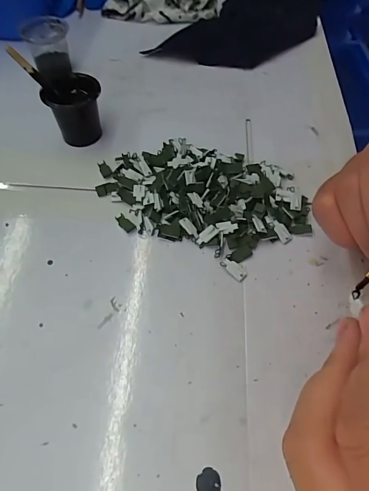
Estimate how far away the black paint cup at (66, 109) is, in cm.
24.5
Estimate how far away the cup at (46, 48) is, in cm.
29.3
